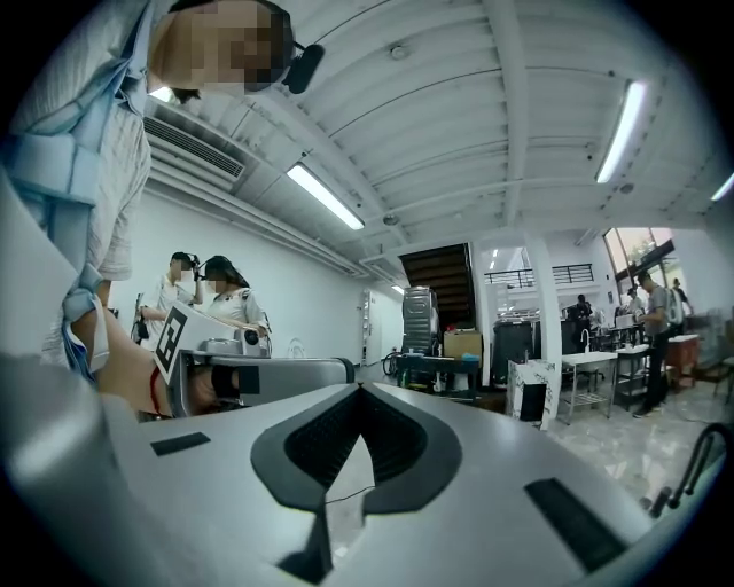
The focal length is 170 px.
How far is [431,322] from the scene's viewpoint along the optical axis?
2.656 m

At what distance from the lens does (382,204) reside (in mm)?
2087

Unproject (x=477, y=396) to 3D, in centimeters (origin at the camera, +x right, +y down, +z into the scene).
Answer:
(151.3, 131.6, 187.4)

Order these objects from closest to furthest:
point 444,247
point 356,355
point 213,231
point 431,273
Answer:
point 213,231 → point 444,247 → point 431,273 → point 356,355

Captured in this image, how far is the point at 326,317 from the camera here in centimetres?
330.8

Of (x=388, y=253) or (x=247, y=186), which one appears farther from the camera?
(x=388, y=253)

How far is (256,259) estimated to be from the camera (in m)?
2.210

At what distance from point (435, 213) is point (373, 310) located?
3.050 m

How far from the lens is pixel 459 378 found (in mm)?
2225

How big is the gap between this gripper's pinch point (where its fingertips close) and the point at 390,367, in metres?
3.721

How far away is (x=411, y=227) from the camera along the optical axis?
2676 millimetres

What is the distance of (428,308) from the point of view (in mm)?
2713

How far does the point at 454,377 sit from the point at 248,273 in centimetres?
331.1

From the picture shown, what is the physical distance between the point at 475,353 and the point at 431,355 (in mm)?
663

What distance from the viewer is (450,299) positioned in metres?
3.696

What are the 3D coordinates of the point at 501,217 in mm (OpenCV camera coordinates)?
(2085, -1208, 2075)

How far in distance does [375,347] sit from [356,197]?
3.801m

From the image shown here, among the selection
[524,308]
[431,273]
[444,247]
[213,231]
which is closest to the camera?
[213,231]

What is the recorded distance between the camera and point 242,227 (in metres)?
1.973

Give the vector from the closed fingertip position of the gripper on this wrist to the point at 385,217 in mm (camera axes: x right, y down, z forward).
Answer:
(278, -1029, 1887)

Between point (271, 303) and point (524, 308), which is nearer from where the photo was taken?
point (271, 303)

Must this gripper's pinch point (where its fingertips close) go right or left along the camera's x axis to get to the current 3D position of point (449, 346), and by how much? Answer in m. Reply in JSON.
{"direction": "right", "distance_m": 1.177}

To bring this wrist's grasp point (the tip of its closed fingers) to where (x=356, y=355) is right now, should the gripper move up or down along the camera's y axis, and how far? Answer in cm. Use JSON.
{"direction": "down", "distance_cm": 135.9}

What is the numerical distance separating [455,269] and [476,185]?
1754mm

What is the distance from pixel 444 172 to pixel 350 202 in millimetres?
1223

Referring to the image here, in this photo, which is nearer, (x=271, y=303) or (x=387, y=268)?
(x=271, y=303)

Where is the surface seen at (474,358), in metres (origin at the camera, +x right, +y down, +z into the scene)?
(1.269, 0.704, 1.735)
